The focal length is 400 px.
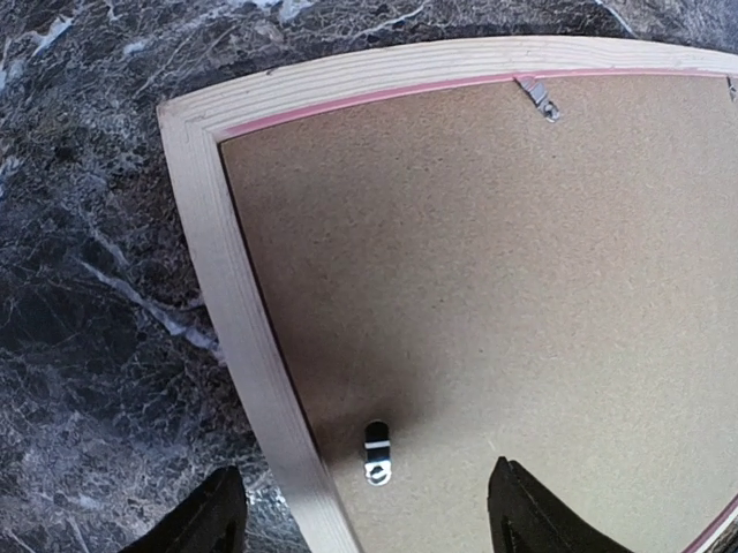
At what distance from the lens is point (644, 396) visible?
14.1 cm

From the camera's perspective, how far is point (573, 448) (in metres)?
0.13

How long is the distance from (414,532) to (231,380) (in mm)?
86

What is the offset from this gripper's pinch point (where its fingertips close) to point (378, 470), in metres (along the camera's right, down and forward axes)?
(0.004, 0.008, 0.025)

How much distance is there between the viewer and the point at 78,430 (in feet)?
0.36

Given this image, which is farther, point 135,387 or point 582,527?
point 135,387

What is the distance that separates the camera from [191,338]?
11.6cm

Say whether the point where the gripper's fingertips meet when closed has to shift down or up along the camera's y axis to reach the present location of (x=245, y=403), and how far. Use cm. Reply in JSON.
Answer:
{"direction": "up", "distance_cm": 1.8}

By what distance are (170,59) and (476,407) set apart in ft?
0.52

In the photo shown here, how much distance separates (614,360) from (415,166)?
0.11 metres

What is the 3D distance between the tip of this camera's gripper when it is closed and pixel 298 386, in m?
0.04

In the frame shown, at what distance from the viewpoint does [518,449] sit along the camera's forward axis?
0.426ft

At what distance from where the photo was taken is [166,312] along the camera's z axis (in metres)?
0.11

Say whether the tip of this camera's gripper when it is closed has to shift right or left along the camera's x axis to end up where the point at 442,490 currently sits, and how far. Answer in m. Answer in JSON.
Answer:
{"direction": "right", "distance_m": 0.027}

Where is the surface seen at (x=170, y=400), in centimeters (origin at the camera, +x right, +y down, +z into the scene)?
(-6.2, 4.0, 11.5)

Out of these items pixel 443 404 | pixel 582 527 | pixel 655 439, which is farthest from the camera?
pixel 655 439

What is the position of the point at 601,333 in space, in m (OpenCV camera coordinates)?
(0.095, 0.022, 0.134)

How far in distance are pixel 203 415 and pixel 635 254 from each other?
17.6 cm

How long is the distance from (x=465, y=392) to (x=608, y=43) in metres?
0.16

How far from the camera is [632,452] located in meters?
0.14

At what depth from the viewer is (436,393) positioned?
12.4cm

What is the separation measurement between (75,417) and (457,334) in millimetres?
136

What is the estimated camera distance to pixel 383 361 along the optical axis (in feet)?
0.40

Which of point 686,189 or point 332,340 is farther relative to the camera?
point 686,189

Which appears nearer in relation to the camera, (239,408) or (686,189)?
(239,408)

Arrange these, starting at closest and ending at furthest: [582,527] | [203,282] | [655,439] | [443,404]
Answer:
[582,527] → [203,282] → [443,404] → [655,439]

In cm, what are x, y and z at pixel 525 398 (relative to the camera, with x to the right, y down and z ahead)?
(6.0, 4.3, 12.9)
